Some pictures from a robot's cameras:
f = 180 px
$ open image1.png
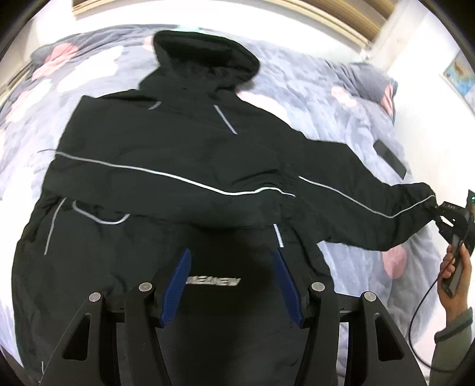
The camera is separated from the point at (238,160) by 29.7 centimeters.
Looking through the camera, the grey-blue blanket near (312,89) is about 48.6 centimeters away.
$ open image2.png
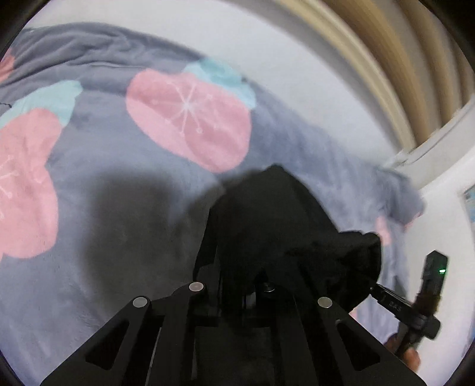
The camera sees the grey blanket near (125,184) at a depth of 16.1 centimeters.
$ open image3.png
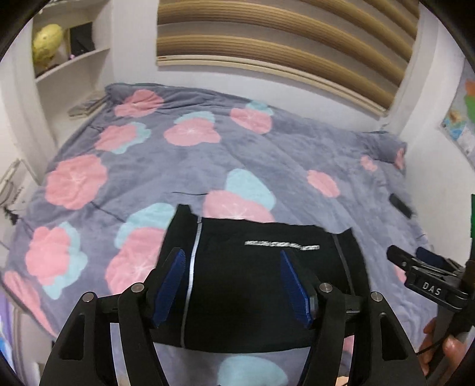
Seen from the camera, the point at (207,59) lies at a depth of 69.9 centimeters.
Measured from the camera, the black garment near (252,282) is 37.6 centimeters away.
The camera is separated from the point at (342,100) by 80.5 centimeters.
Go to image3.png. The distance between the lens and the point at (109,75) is 70.9 centimeters.
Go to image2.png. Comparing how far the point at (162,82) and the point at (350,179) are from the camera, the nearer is the point at (162,82).
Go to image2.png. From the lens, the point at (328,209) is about 33.0 centimeters away.
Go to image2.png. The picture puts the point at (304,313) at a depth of 6.9 centimeters.
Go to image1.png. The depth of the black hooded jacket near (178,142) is 28.6 centimeters.
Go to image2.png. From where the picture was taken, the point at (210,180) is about 22.1 centimeters away.
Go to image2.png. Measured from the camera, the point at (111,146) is 16.5 centimeters away.
